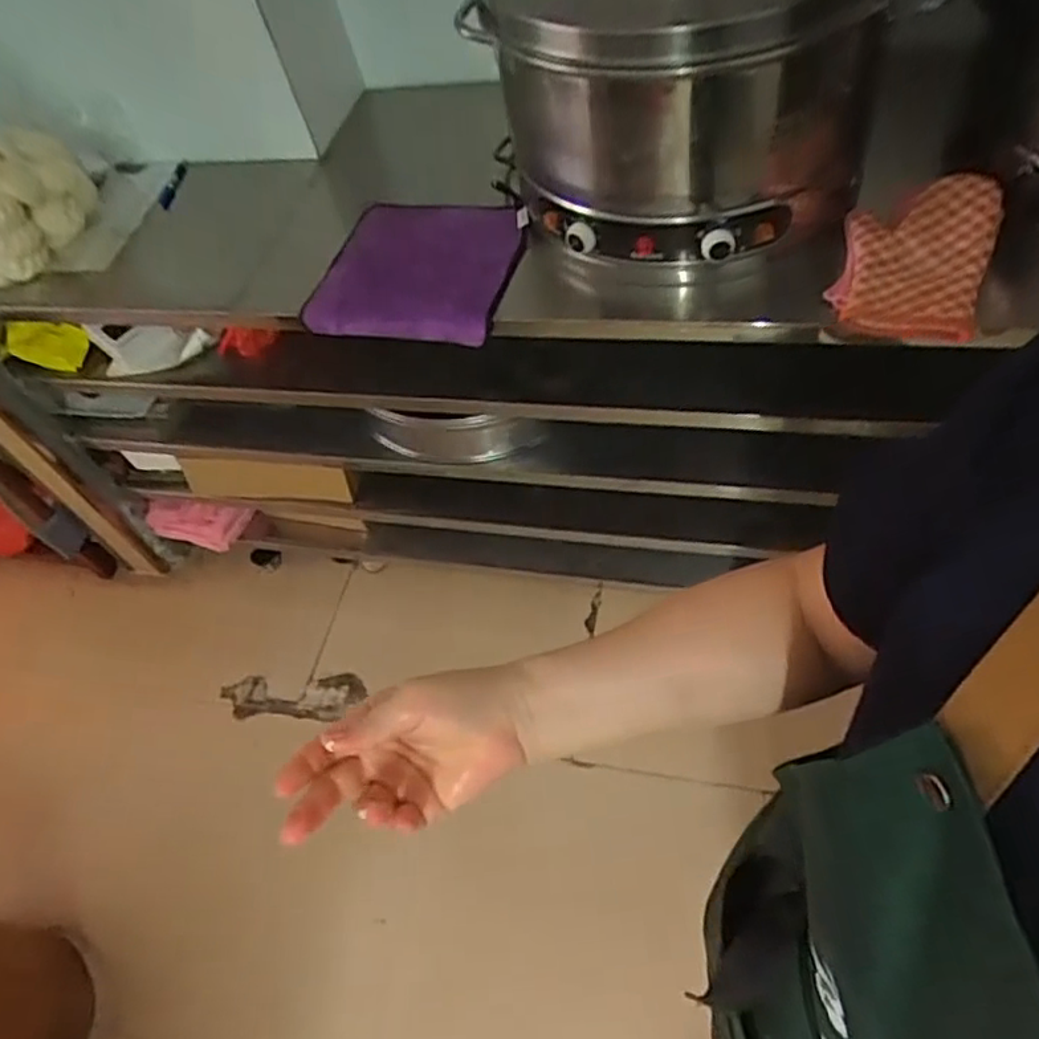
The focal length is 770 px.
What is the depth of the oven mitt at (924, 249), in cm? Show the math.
Edges: (844, 231), (1000, 231)
True size ~ 18.5 cm
Size in the image = 1000 - 844 = 156 px
Distance = focal length * true size / size in the image = 770 * 18.5 / 156 = 91.3 cm
